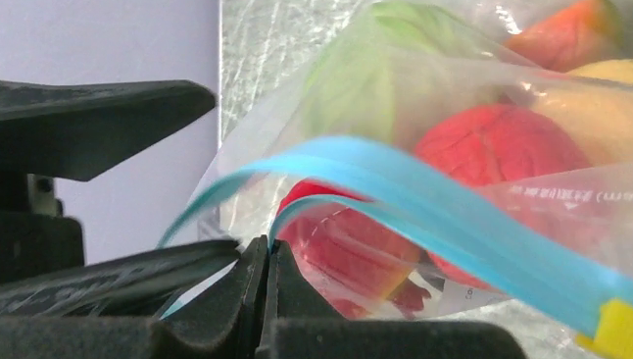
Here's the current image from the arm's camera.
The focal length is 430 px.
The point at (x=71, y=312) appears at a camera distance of 9.9 centimeters.
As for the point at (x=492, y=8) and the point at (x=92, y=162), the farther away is the point at (x=492, y=8).
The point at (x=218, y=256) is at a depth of 11.0 centimeters.
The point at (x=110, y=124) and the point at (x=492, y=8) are 25.4 centimeters apart.
